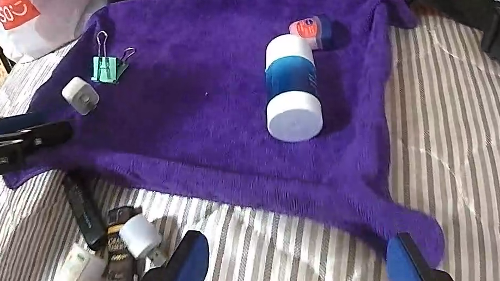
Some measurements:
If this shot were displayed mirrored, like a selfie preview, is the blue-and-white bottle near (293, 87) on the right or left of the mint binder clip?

Left.

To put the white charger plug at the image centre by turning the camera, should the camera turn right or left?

Left.

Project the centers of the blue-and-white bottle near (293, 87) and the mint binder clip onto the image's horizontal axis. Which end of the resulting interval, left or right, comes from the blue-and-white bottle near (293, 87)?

Right.

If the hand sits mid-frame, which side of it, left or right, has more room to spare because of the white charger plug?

Right.

